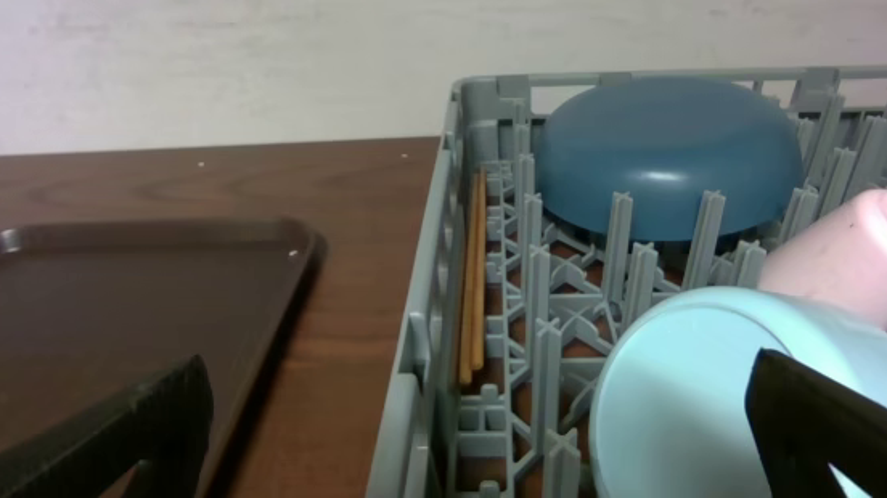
Give the along-axis distance from the fingertip plane to the dark-blue plate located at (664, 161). (in millimetres) Answer in a sentence.
The forward offset of the dark-blue plate from the gripper's fingertips along the tool axis is 242 millimeters.
The brown serving tray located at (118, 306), relative to the gripper: left side or right side? Answer in a sentence.
From the hand's current position, the brown serving tray is to the left.
which way to nudge the arm for the dark-blue plate, left or right
Answer in a sentence.
With respect to the fingers, the dark-blue plate is located on the right.
